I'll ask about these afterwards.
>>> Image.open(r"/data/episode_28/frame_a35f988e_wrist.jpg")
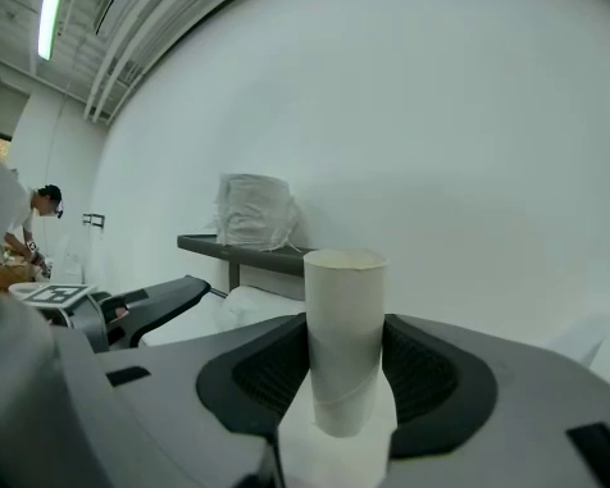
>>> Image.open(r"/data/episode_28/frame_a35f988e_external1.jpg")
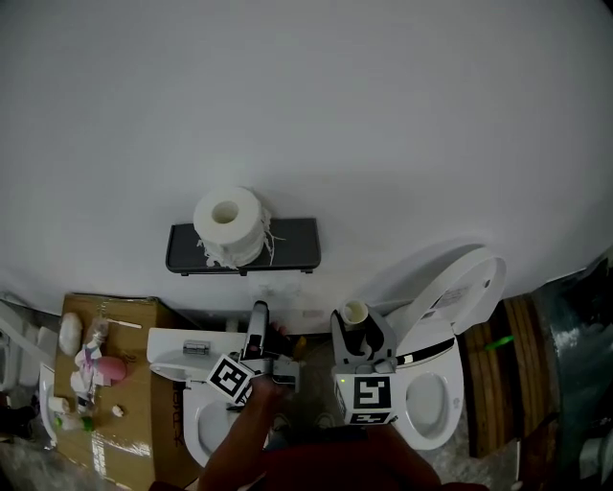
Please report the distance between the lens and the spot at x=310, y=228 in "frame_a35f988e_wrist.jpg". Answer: Looks like 30.1 centimetres.
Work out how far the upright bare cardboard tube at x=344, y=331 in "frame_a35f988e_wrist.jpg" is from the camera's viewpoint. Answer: The camera is 9.9 centimetres from the upright bare cardboard tube at x=344, y=331 in "frame_a35f988e_wrist.jpg".
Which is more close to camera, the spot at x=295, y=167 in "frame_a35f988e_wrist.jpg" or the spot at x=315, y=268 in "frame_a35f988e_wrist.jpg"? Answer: The spot at x=315, y=268 in "frame_a35f988e_wrist.jpg" is in front.
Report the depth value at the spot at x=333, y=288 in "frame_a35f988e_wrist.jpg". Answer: Its depth is about 9.3 centimetres.
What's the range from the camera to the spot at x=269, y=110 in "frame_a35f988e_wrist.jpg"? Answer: It's about 35.1 centimetres away.
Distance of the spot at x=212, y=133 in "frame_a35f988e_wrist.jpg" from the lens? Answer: Its depth is about 44.3 centimetres.
